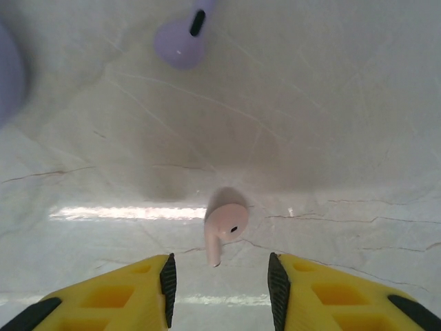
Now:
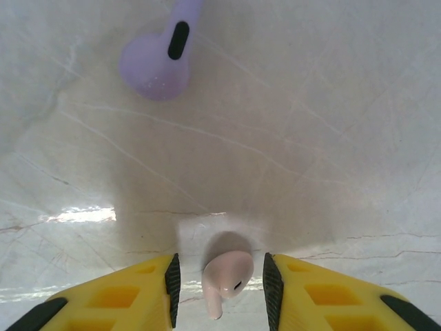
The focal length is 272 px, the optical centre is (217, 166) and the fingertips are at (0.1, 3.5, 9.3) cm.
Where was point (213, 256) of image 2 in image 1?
[215, 207]
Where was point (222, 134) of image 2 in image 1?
[226, 102]
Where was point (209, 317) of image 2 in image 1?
[208, 266]
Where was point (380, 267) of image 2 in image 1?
[358, 231]
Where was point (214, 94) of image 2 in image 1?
[221, 70]
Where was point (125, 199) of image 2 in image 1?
[147, 153]
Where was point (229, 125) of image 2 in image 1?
[232, 96]
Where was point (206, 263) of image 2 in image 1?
[208, 214]
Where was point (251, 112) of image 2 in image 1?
[249, 86]
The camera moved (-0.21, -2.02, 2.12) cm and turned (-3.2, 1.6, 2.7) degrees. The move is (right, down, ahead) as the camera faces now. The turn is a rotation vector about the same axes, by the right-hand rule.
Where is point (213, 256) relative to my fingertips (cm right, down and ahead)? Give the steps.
Same point in image 1: (215, 207)
Lens distortion: small
Without the rotation = (215, 207) rotated by (3.2, -1.6, -2.7) degrees = (209, 192)
Parallax in y = 192 − 256 = -64 px
Pixels from centre = 192 − 166 = 26 px
Depth = (focal length × move down − pixels from centre × move ahead) / parallax = (272 × (-2.02) − 26 × 2.12) / (-64) = (-549.44 − 55.12) / (-64) = -604.56 / (-64) = 9.4 cm
Right of the camera = (x − centre x) × depth / focal length = (213 − 217) × 9.4 / 272 = -0.1 cm
Down from the camera = (y − centre y) × depth / focal length = (256 − 166) × 9.4 / 272 = 3.1 cm
From the fingertips = (right, down, depth) − fingertips = (-0.1, 3.1, 9.4) − (0.1, 3.5, 9.3) = (-0.2, -0.4, 0.1) cm
Between the fingers? yes
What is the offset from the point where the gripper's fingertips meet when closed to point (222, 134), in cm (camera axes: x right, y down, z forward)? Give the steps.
Same point in image 1: (226, 102)
Lens distortion: small
Without the rotation = (226, 102) rotated by (3.2, -1.6, -2.7) degrees = (215, 86)
Parallax in y = 86 − 134 = -48 px
Pixels from centre = 86 − 166 = -80 px
Depth = (focal length × move down − pixels from centre × move ahead) / parallax = (272 × (-2.02) − (-80) × 2.12) / (-48) = (-549.44 − (-169.6)) / (-48) = -379.84 / (-48) = 7.9 cm
Right of the camera = (x − centre x) × depth / focal length = (222 − 217) × 7.9 / 272 = 0.1 cm
Down from the camera = (y − centre y) × depth / focal length = (134 − 166) × 7.9 / 272 = -0.9 cm
From the fingertips = (right, down, depth) − fingertips = (0.1, -0.9, 7.9) − (0.1, 3.5, 9.3) = (0.0, -4.4, -1.4) cm
Between the fingers? no
